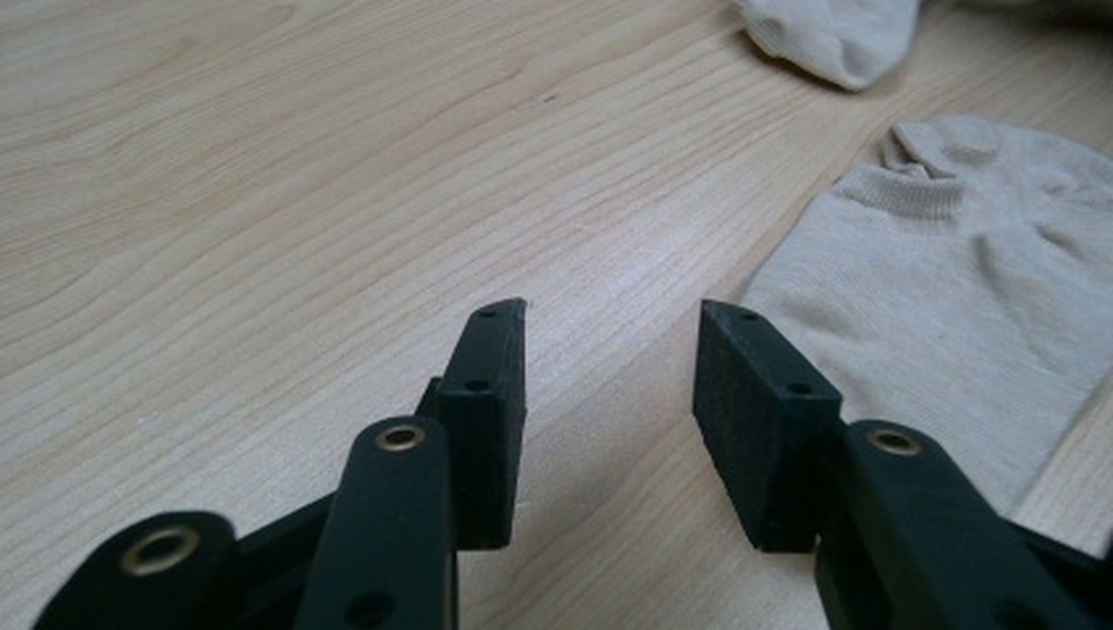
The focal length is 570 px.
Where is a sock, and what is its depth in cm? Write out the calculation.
Location: (843, 38)
Endpoints: (757, 44), (909, 44)
Size in pixels = 909 − 757 = 152 px
Actual size ≈ 6.5 cm
Distance = focal length × actual size ÷ size in pixels = 570 × 6.5 ÷ 152 = 24.4 cm
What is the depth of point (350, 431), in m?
0.14
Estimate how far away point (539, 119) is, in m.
0.20
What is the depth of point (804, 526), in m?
0.08
